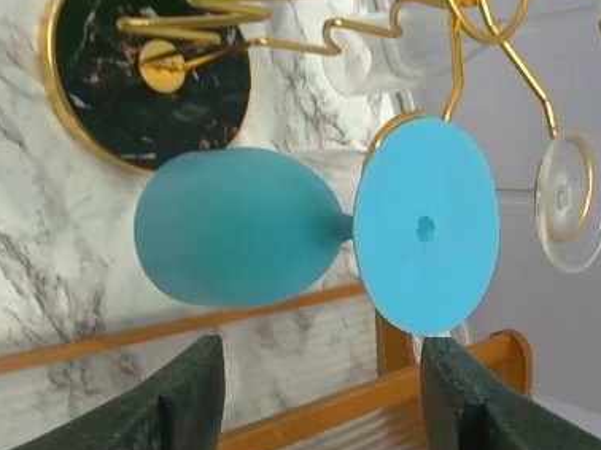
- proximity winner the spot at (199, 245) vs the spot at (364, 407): spot at (199, 245)
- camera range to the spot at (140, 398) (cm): 10.3
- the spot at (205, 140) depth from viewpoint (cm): 48.7
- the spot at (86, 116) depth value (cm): 43.1
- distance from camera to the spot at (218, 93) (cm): 49.3
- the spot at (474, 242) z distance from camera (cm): 23.1
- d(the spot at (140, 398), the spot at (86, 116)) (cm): 36.1
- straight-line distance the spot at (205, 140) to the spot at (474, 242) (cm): 29.8
